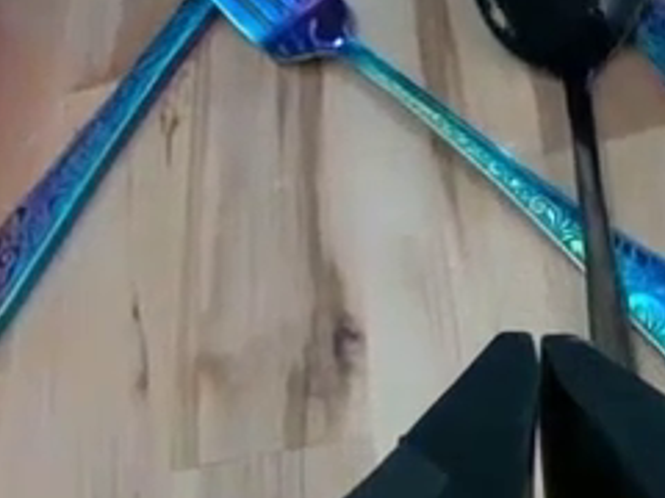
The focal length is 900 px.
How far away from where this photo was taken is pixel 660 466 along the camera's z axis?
69 millimetres

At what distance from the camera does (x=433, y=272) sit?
19.2 cm

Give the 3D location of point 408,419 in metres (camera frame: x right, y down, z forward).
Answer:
(0.016, 0.034, 0.178)

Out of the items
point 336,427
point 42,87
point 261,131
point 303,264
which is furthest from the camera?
point 42,87

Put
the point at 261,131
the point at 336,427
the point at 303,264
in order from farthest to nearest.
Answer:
the point at 261,131, the point at 303,264, the point at 336,427

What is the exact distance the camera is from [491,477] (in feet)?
0.23

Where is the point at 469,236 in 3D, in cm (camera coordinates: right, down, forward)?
(3.0, -0.3, 19.3)

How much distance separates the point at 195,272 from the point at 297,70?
60mm

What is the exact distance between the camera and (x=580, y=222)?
0.18 metres

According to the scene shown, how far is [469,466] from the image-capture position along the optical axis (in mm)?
71

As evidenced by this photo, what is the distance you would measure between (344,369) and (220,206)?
0.06 m

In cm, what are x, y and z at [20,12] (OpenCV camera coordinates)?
(-9.6, -7.4, 28.9)

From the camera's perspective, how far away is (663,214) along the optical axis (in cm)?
17.9

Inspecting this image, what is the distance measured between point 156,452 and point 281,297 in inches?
1.64

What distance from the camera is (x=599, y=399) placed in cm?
8.4

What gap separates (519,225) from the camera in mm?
190

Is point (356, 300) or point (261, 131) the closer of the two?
point (356, 300)

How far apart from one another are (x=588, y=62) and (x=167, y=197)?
0.354ft

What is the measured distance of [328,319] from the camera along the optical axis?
0.20m

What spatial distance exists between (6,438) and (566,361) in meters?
0.15

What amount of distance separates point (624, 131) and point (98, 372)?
130 mm

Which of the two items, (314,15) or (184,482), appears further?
(314,15)

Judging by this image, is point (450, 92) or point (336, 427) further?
point (450, 92)
